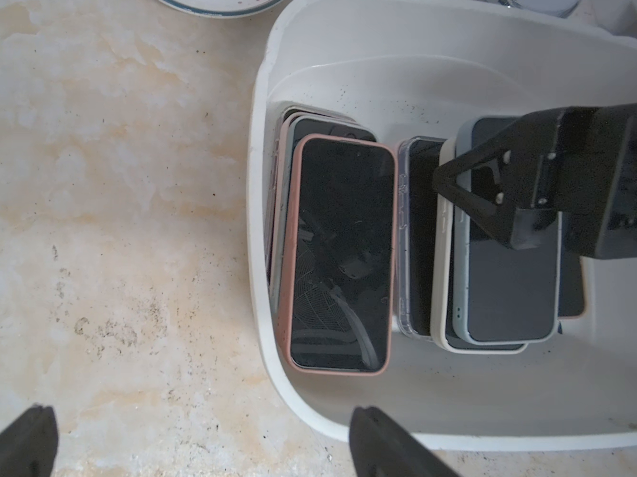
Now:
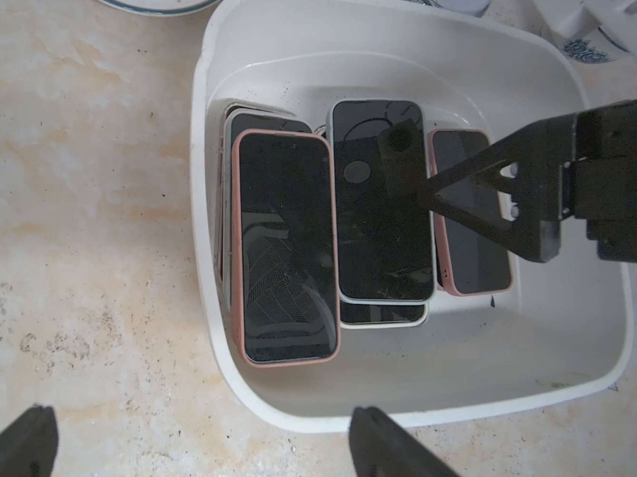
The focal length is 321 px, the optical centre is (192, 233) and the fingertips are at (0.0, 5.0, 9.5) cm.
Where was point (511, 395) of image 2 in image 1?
[576, 431]
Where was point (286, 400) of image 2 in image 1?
[328, 407]
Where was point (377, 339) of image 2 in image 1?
[426, 356]
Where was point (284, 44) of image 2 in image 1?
[347, 47]
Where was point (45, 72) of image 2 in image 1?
[109, 72]
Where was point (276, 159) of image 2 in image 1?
[339, 166]
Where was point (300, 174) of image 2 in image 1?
[362, 183]
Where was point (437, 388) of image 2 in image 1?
[492, 414]
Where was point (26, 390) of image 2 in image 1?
[78, 370]
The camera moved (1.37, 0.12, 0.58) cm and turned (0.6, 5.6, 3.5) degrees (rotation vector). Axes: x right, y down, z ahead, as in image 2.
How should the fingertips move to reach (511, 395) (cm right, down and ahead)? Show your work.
Match in image 1: (576, 431)
Lens distortion: small, but non-square pixels can throw off triangulation
Depth ≈ 22.0 cm
Right of the camera ≈ 21.9 cm
Down from the camera ≈ 10.4 cm
From the fingertips = (right, down, depth) - fingertips = (21.9, 10.4, 22.0) - (0.0, 5.0, 9.5) = (21.9, 5.4, 12.5) cm
Would closing now pinch that exact spot? no
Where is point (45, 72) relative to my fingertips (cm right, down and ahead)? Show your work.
Match in image 1: (109, 72)
Lens distortion: small
With the camera's turn undone = (109, 72) rotated by (-0.6, -5.6, -3.5) degrees = (65, 78)
Shift in x = 65 - 45 = 20 px
Pixels from centre = 65 - 192 = -127 px
Depth = (focal length · move right - pixels from centre · move ahead) / shift = (321 · 1.37 - (-127) · 0.58) / 20 = (439.77 - (-73.66)) / 20 = 513.43 / 20 = 25.7 cm
Right of the camera ≈ -11.8 cm
Down from the camera ≈ -12.1 cm
From the fingertips = (right, down, depth) - fingertips = (-11.8, -12.1, 25.7) - (0.0, 5.0, 9.5) = (-11.8, -17.1, 16.2) cm
Would closing now pinch that exact spot? no
